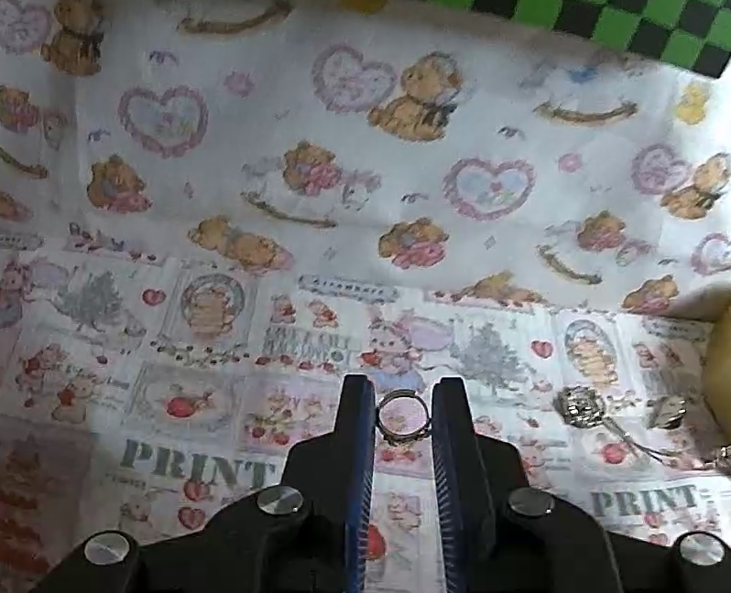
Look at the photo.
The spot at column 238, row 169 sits 8.3 in from the camera.
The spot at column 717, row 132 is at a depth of 7.5 in.
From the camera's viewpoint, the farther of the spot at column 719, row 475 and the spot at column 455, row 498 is the spot at column 719, row 475.
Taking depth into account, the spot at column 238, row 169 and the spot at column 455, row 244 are 3.8 in apart.
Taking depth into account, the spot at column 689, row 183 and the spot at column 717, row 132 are 1.1 in apart.
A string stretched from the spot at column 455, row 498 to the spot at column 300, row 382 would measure 5.3 in.
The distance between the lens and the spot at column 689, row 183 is 8.3 in.
